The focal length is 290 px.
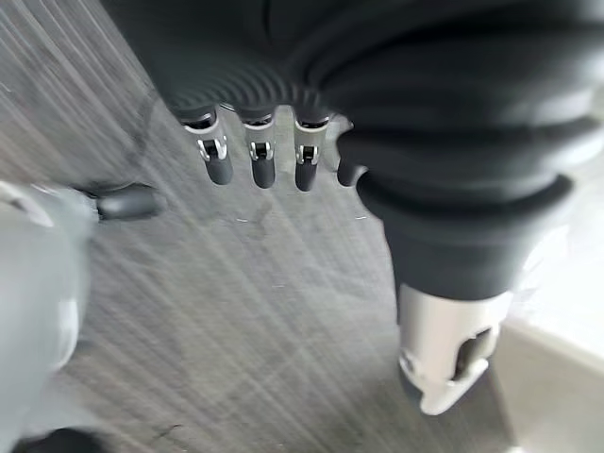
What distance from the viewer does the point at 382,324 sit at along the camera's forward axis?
92.3 cm

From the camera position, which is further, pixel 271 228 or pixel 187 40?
pixel 271 228

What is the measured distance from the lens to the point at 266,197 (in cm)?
65.0

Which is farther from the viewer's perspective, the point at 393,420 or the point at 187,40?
the point at 393,420

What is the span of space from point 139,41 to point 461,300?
0.299 ft

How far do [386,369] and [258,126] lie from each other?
102.8 centimetres

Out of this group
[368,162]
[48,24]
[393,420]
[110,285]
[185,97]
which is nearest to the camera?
[368,162]

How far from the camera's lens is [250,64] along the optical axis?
0.07 meters

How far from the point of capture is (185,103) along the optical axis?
0.304ft

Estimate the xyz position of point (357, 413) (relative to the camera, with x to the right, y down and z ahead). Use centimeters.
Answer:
(17.1, 59.1, 99.5)

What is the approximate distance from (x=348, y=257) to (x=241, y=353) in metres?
0.37

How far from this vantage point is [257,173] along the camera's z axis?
0.20m

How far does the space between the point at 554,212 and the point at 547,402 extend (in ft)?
4.49

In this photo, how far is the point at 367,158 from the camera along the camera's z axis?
0.206 ft

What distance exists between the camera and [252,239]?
0.67m

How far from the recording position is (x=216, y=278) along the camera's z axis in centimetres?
65.6

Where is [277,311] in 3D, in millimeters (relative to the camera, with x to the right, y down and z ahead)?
(-75, 182, 748)

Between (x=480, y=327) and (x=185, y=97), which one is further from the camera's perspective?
(x=185, y=97)

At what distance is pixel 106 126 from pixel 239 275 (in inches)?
14.71

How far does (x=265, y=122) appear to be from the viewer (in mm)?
141

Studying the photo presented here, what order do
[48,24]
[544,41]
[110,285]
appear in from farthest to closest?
[110,285] > [48,24] > [544,41]

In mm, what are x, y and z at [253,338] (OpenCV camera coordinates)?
(-136, 247, 739)

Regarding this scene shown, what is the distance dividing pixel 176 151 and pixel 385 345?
82.6 cm
